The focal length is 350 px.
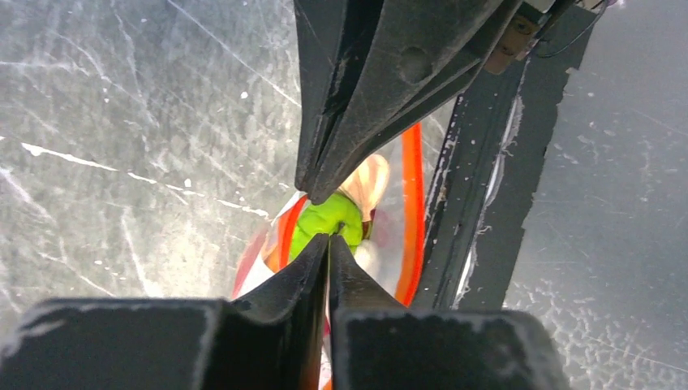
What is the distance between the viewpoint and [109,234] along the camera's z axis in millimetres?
374

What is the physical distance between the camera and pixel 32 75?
36.5 cm

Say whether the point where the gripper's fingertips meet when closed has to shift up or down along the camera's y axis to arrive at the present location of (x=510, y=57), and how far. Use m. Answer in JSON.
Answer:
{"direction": "up", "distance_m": 0.063}

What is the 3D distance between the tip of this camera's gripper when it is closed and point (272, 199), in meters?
0.244

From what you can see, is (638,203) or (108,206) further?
(638,203)

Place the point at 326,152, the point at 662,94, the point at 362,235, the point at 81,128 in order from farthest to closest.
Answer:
1. the point at 662,94
2. the point at 81,128
3. the point at 362,235
4. the point at 326,152

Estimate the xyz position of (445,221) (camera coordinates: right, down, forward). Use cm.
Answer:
(11.5, 2.7, 39.2)

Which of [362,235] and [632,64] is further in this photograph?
[632,64]

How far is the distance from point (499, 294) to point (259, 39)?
38.7 centimetres

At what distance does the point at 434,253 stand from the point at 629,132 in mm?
265

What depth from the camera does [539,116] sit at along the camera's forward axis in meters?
0.389

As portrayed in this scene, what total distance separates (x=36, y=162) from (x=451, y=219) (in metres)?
0.452

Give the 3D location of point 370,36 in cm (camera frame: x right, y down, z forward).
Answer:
(0.7, -4.1, 8.9)

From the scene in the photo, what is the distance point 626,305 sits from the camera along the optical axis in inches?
15.94

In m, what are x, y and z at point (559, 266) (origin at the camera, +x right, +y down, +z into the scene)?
(0.248, 0.079, 0.398)

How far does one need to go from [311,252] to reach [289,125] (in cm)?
28.7

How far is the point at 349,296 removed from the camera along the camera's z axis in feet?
0.263

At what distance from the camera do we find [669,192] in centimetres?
40.2

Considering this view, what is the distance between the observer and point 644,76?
395 millimetres

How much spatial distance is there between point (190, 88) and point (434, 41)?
1.193 feet

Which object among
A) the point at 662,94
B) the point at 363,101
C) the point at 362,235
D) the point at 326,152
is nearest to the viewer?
the point at 363,101

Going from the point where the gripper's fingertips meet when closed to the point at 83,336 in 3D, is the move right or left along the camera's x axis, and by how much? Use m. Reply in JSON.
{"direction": "left", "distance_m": 0.018}

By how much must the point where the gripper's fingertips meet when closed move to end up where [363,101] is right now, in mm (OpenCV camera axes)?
(11, -43, -55)

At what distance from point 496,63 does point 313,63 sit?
0.228ft

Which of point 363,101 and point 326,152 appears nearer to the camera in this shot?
point 363,101

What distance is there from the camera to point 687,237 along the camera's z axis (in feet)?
1.331

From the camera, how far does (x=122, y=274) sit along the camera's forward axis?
376mm
